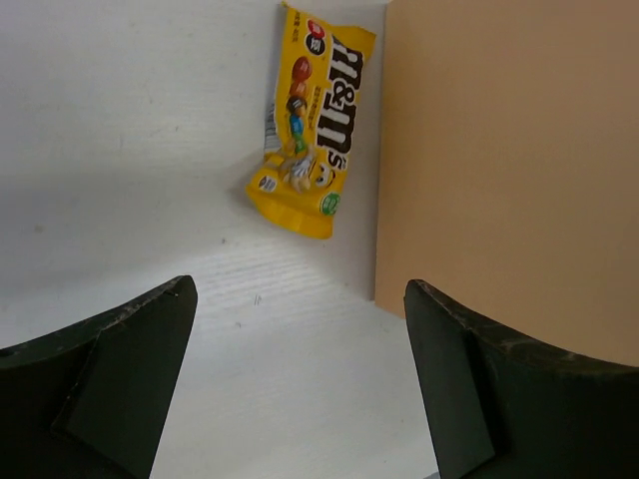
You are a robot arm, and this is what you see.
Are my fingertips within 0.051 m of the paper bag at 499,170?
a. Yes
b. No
b
